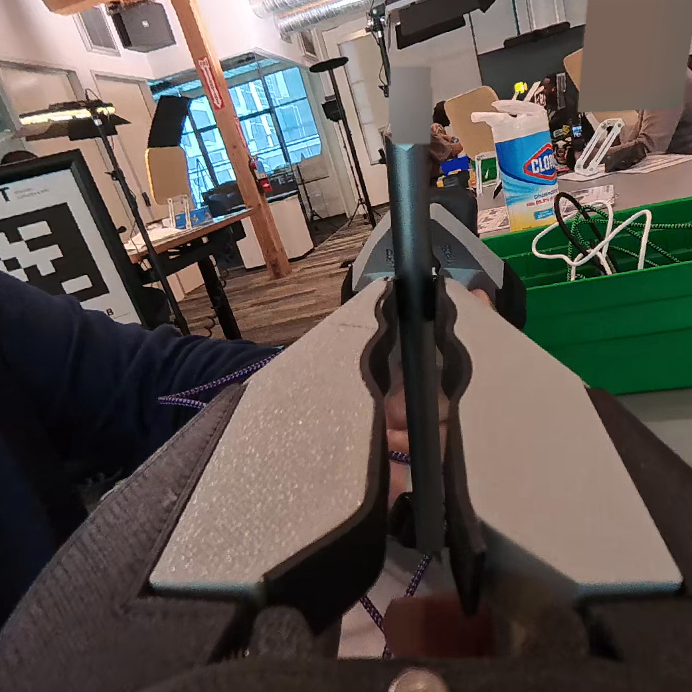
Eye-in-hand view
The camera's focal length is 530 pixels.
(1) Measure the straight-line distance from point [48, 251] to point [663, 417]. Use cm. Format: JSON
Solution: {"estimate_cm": 88.9}
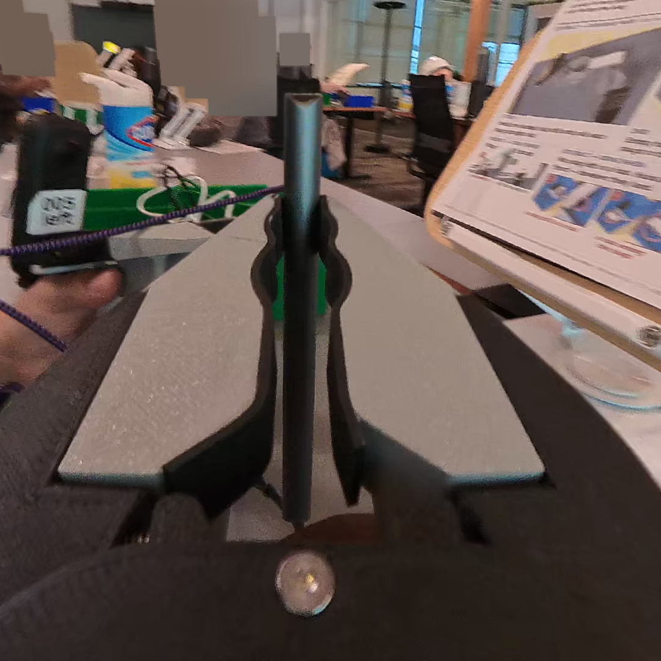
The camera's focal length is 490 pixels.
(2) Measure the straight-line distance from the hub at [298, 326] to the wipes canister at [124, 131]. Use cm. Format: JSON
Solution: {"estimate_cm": 77.4}
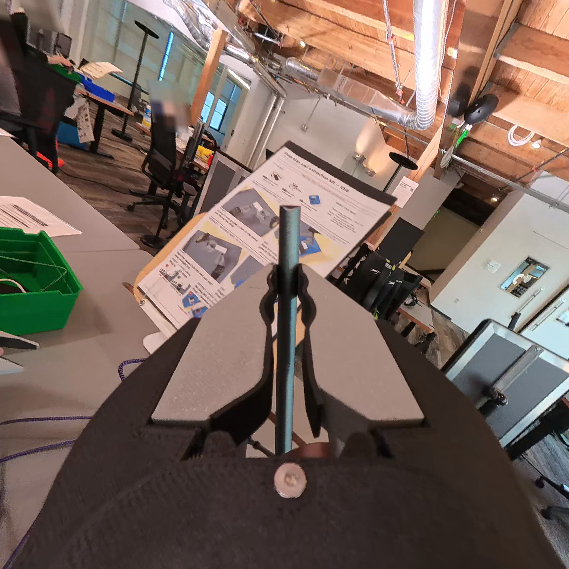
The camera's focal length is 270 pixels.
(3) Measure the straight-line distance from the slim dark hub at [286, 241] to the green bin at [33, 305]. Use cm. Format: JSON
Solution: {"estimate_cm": 53.1}
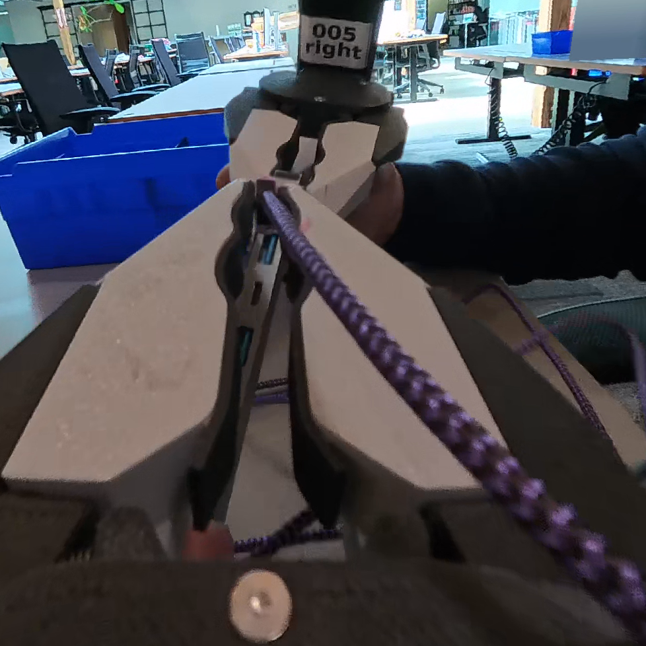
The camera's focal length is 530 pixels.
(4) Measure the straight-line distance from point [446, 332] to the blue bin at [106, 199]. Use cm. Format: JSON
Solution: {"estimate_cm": 41.3}
